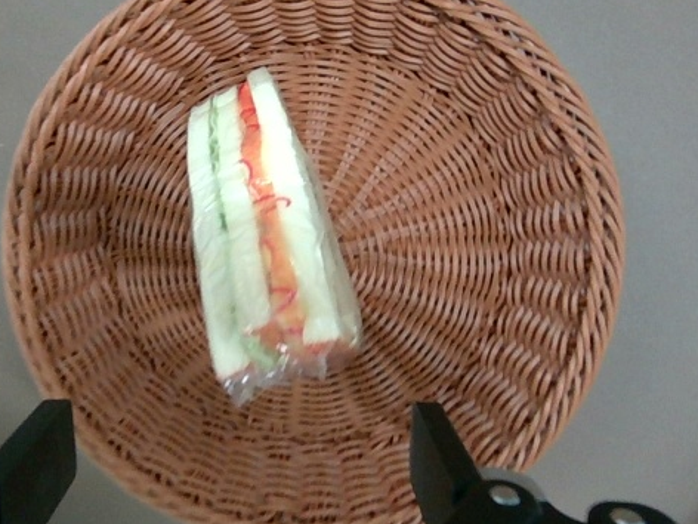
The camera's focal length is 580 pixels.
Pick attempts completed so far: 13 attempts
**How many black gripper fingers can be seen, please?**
There are two black gripper fingers in view.

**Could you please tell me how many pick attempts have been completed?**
13 attempts

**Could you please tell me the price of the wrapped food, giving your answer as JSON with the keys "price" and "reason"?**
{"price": null, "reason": "The price can't be told from the photo."}

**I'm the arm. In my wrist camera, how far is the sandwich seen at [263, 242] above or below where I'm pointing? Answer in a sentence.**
That's 0.037 m up, gripper frame.

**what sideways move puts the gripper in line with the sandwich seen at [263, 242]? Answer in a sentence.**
My estimate is 0.003 m right.

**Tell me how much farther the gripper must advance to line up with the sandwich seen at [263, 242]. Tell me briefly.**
Estimated 0.061 m.

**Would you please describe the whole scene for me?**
A round, reddish-brown woven basket sits on a plain grey surface, seen from above. Inside it, left of centre, lies a sandwich in clear wrapping, with white bread and layers of red-orange and green filling. Two black gripper fingers reach in at the bottom of the view.

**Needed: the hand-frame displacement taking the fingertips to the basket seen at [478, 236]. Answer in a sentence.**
The basket seen at [478, 236] is 0.113 m right, 0.024 m up and 0.145 m forward.

